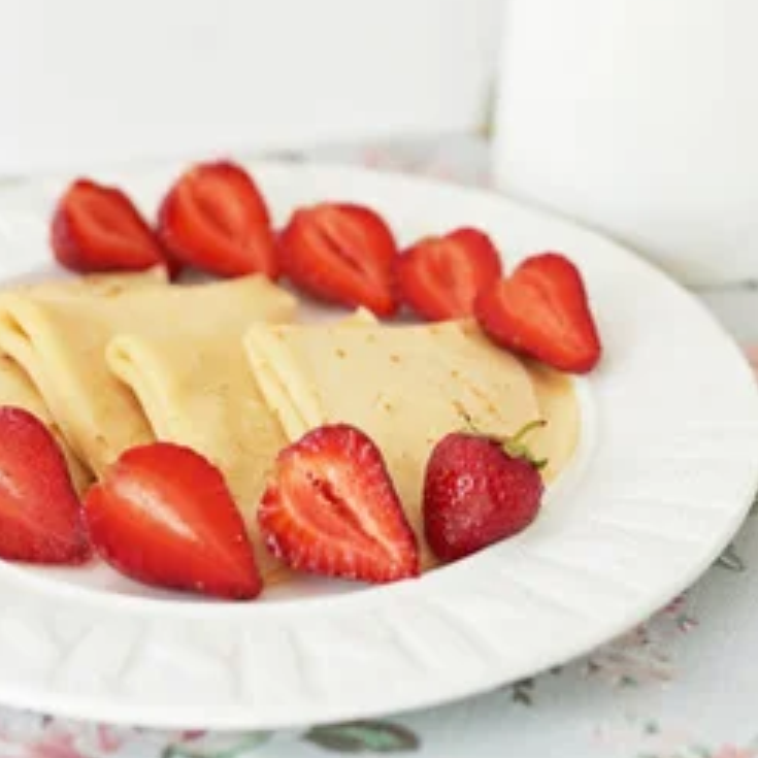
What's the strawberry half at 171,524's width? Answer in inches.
approximately 1.4 in
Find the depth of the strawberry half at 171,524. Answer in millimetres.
approximately 841 mm
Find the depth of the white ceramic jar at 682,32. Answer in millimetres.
approximately 1030 mm
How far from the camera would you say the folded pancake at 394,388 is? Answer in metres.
approximately 0.909 m
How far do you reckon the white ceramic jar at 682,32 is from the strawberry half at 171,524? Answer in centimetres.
approximately 26.4 cm
